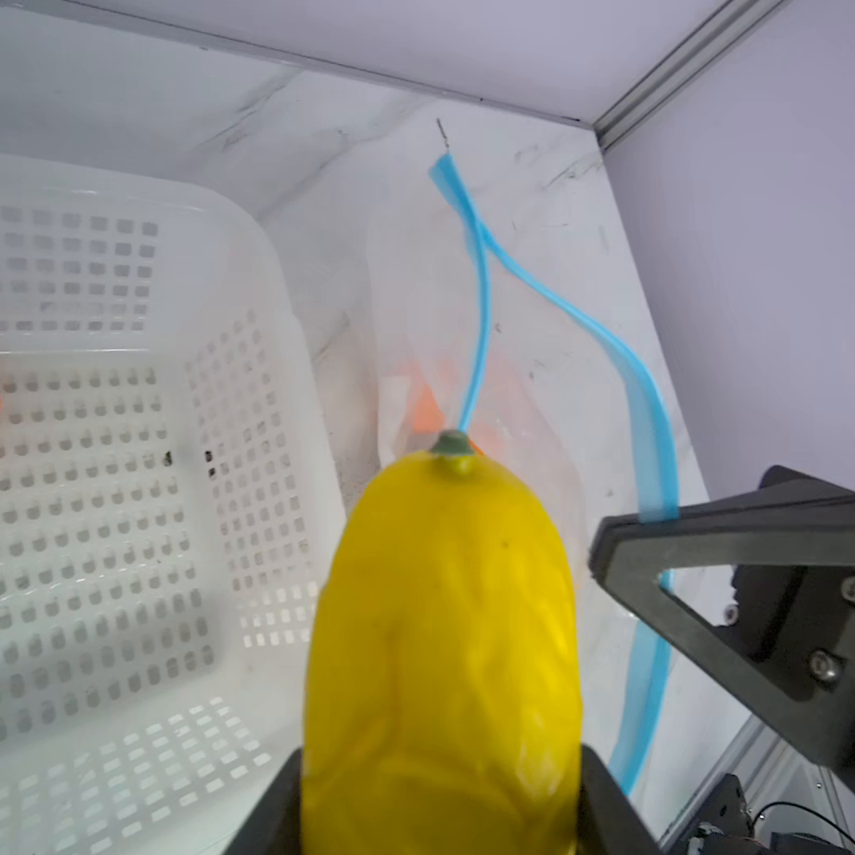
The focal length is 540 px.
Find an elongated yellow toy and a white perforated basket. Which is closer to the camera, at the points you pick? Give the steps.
Elongated yellow toy: pixel (444, 668), depth ≈ 6.8 cm
White perforated basket: pixel (1, 641), depth ≈ 26.4 cm
Compare the depths: 6.8 < 26.4
Closer to the camera: elongated yellow toy
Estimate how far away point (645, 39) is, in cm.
60.3
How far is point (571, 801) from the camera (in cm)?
7.4
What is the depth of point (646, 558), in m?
0.147
